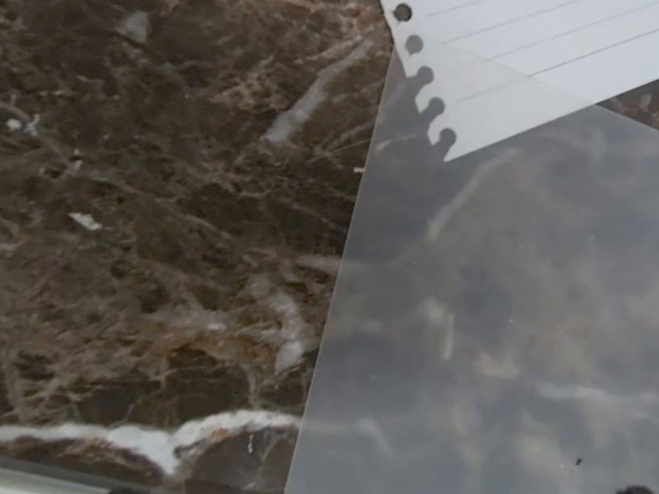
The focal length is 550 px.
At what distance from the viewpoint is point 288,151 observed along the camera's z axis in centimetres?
15.4

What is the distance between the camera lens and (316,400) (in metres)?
0.15

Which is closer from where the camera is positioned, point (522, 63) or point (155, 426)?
point (155, 426)

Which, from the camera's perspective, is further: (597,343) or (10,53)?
(597,343)

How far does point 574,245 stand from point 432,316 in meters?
0.05

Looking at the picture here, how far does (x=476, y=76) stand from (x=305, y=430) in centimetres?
11.0

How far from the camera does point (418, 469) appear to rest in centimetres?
15.7

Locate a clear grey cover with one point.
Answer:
(555, 356)

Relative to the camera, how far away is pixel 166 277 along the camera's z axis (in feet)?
0.48

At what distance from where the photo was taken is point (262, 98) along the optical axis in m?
0.15

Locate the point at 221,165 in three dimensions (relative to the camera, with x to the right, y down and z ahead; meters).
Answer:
(-0.029, -0.021, 0.151)

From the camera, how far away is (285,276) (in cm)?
15.3

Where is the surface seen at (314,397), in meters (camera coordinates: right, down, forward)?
(-0.003, 0.038, 0.153)

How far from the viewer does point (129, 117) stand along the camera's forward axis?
147 mm

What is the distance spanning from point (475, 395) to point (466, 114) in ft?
0.26

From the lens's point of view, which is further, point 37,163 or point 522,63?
point 522,63

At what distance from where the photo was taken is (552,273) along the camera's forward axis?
16.8cm

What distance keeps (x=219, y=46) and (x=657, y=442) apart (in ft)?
0.58
